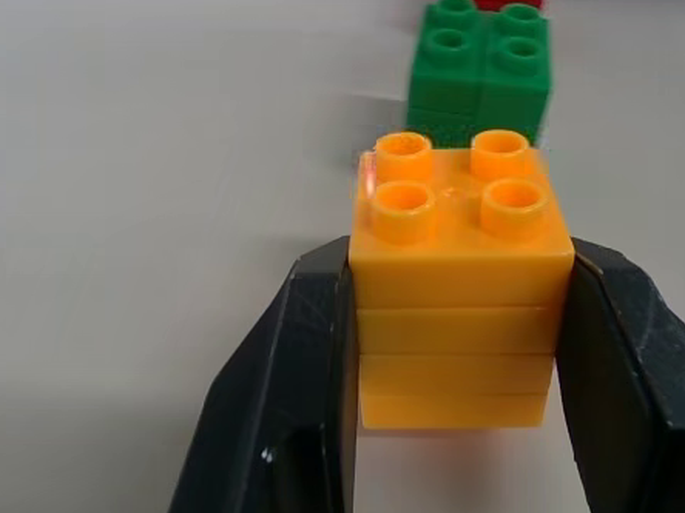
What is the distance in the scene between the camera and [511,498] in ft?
0.295

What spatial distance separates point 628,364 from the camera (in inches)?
2.54

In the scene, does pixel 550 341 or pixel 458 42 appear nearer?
pixel 550 341

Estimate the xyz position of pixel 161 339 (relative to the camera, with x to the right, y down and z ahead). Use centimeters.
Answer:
(-3.3, 1.5, 11.8)

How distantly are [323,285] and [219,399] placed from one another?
0.019 metres

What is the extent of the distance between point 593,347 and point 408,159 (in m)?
0.038

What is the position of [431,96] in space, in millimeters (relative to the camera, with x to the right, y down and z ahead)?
(20, -36, 134)

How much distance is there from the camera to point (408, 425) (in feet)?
0.312

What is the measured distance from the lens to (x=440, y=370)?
95mm

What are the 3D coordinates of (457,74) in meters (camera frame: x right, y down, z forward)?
(0.025, -0.040, 0.130)

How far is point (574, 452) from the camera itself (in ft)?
0.286

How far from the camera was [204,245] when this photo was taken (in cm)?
13.6

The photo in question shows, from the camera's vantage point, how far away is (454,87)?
0.428ft

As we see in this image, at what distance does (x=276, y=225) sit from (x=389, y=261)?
63mm

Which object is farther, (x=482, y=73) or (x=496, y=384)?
(x=482, y=73)

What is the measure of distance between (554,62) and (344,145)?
0.260ft

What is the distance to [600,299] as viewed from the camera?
7.4cm

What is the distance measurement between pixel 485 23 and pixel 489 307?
0.089 meters

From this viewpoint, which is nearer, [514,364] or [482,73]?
[514,364]

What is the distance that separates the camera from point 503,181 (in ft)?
0.278

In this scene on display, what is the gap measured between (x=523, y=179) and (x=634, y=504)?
0.143 ft
